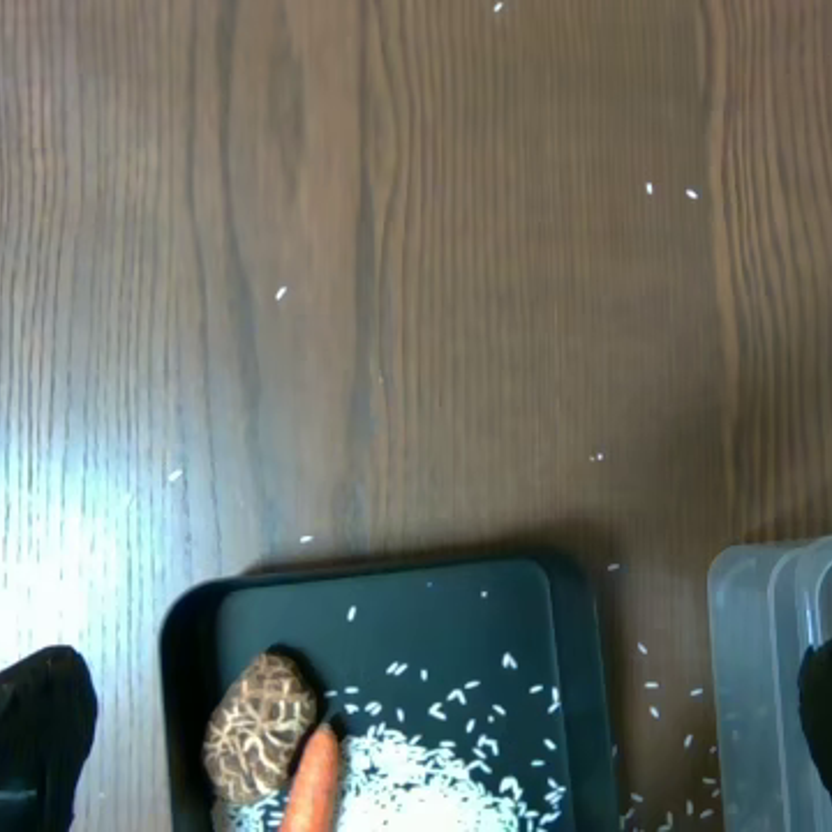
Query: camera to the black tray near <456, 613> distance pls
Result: 0.364 m.
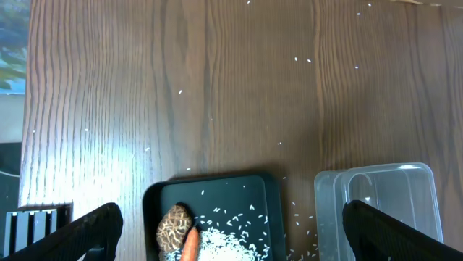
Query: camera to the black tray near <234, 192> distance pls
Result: 0.361 m.
